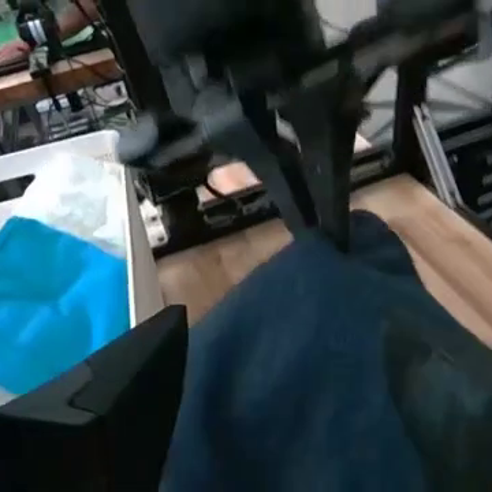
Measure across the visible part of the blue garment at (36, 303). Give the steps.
Actual size ≈ 15.0 cm
Endpoints: (0, 385), (68, 234)
Size in pixels = √((68 - 0)² + (385 - 234)²) = 166 px
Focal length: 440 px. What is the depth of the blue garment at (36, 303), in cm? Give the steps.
Depth = focal length · actual size / size in pixels = 440 · 15.0 / 166 = 39.8 cm
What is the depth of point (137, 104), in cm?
51.5
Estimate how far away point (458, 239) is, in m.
0.601
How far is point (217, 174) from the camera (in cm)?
80.2
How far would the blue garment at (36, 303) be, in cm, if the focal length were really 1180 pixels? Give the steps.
Depth = focal length · actual size / size in pixels = 1180 · 15.0 / 166 = 106.6 cm
